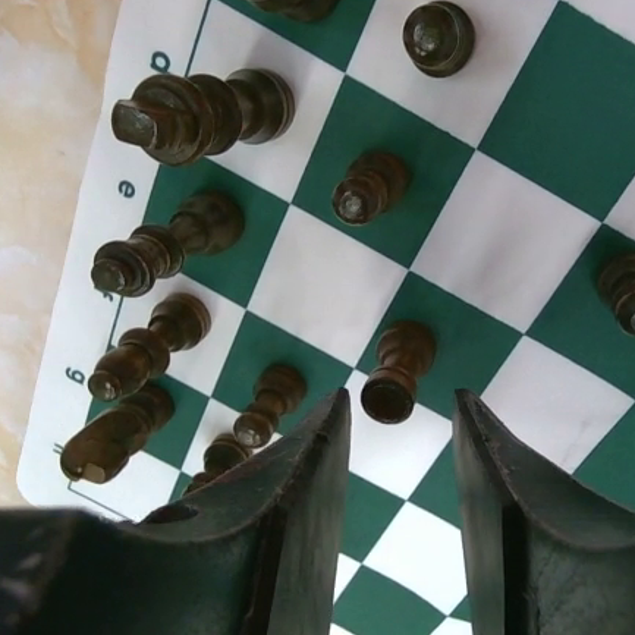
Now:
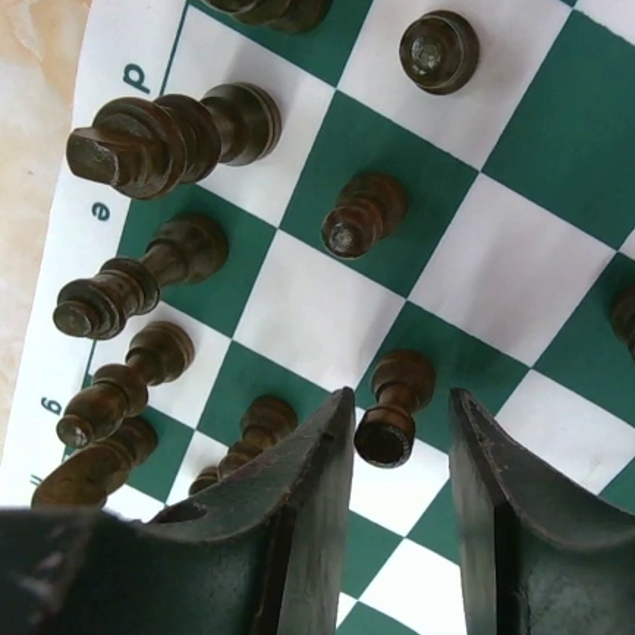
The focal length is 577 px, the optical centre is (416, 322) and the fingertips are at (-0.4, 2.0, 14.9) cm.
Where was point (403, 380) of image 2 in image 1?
[406, 347]
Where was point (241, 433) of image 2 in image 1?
[254, 397]
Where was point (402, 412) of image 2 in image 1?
[404, 373]
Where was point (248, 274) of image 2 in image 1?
[262, 247]
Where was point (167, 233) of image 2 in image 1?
[190, 206]
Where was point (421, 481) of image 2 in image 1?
[423, 443]
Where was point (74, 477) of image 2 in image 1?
[99, 436]
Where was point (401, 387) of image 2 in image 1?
[403, 352]
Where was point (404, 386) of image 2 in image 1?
[406, 351]
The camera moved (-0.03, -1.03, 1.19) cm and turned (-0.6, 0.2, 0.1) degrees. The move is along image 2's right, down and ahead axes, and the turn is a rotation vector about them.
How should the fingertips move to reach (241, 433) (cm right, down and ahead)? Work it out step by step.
In image 1: (254, 397)
Lens distortion: small
With the camera's turn undone = (254, 397) rotated by (0.6, -0.2, -0.1) degrees = (252, 391)
Disparity in y = 391 - 433 = -42 px
Pixels from centre = 391 - 322 = 69 px
Depth = (focal length * move down - pixels from centre * move ahead) / disparity = (577 * (-1.03) - 69 * 1.19) / (-42) = (-594.31 - 82.11) / (-42) = -676.42 / (-42) = 16.1 cm
Right of the camera = (x - centre x) * depth / focal length = (241 - 416) * 16.1 / 577 = -4.9 cm
Down from the camera = (y - centre y) * depth / focal length = (433 - 322) * 16.1 / 577 = 3.1 cm
From the fingertips = (right, down, depth) - fingertips = (-4.9, 3.1, 16.1) - (-0.4, 2.0, 14.9) = (-4.5, 1.1, 1.2) cm
If I closed now, would that point be between the fingertips? maybe
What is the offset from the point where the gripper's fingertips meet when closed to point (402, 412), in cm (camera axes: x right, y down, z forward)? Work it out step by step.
In image 1: (404, 373)
Lens distortion: small
With the camera's turn undone = (404, 373) rotated by (0.6, -0.2, -0.1) degrees = (402, 367)
Disparity in y = 367 - 412 = -45 px
Pixels from centre = 367 - 322 = 45 px
Depth = (focal length * move down - pixels from centre * move ahead) / disparity = (577 * (-1.03) - 45 * 1.19) / (-45) = (-594.31 - 53.55) / (-45) = -647.86 / (-45) = 14.4 cm
Right of the camera = (x - centre x) * depth / focal length = (402 - 416) * 14.4 / 577 = -0.3 cm
Down from the camera = (y - centre y) * depth / focal length = (412 - 322) * 14.4 / 577 = 2.2 cm
From the fingertips = (right, down, depth) - fingertips = (-0.3, 2.2, 14.4) - (-0.4, 2.0, 14.9) = (0.1, 0.2, -0.5) cm
If I closed now, would that point be between the fingertips? yes
